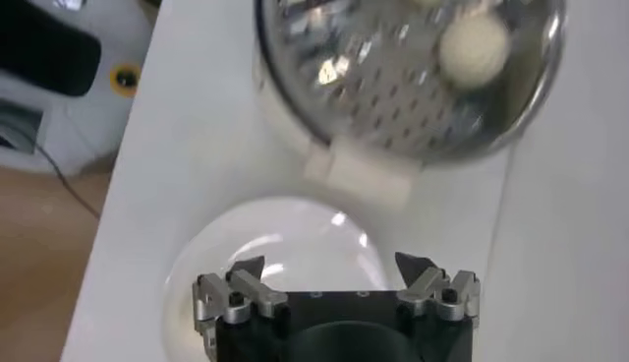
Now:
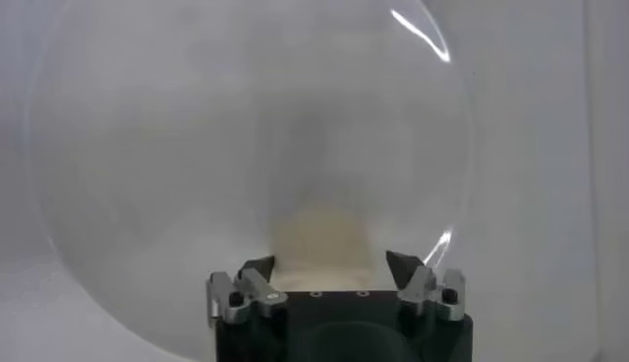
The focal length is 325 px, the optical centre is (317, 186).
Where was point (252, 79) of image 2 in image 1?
[276, 272]
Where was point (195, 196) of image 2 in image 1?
hidden
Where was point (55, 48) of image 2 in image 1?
[194, 244]
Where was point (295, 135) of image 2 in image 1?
hidden
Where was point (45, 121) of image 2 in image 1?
[176, 273]
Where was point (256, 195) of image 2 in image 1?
hidden
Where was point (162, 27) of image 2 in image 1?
[243, 240]
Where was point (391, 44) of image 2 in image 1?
[355, 272]
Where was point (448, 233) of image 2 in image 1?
out of view
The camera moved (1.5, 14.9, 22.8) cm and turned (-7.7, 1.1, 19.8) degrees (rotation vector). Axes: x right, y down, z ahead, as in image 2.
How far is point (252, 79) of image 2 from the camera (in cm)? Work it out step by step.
Match in image 1: (276, 272)
Lens distortion: small
Corrected for the turn = (276, 272) rotated by (7.7, -1.1, -19.8) degrees = (294, 237)
Parallax in y = 237 − 79 = 158 px
Pixels from centre = 237 − 186 = 51 px
Depth = (focal length × move down − pixels from centre × move ahead) / parallax = (325 × 14.9 − 51 × 22.8) / 158 = (4842.5 − 1162.8) / 158 = 3679.7 / 158 = 23.3 cm
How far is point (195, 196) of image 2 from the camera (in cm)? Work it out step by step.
Match in image 1: hidden, so can't triangulate
Depth by eye ≈ 22.6 cm
